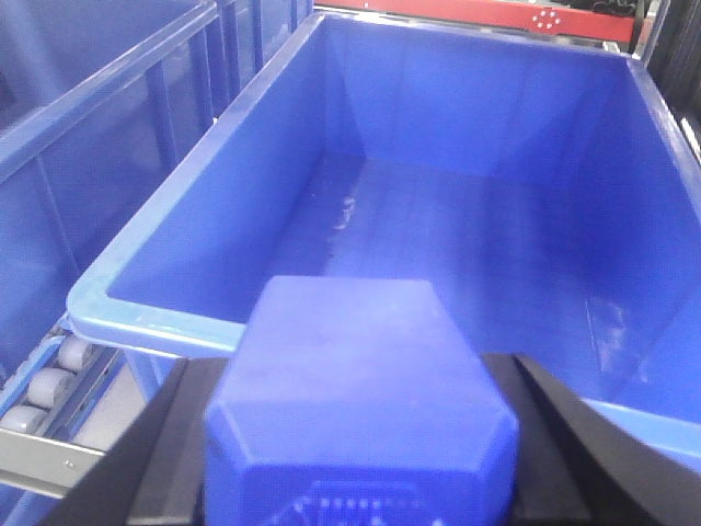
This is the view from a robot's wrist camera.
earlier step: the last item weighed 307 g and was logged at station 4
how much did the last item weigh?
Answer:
307 g
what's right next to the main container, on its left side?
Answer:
another blue bin
Work out how far the point at (124,468) is from the open blue bin at (153,312). Reply in plain English.
Answer:
distance from the point at (124,468) to the open blue bin at (153,312) is roughly 20.0 cm
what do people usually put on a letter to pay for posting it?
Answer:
a postage stamp
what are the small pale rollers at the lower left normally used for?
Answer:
they let boxes or bins roll along easily.
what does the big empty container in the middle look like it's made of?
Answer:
it looks like it's made of smooth, hard plastic.
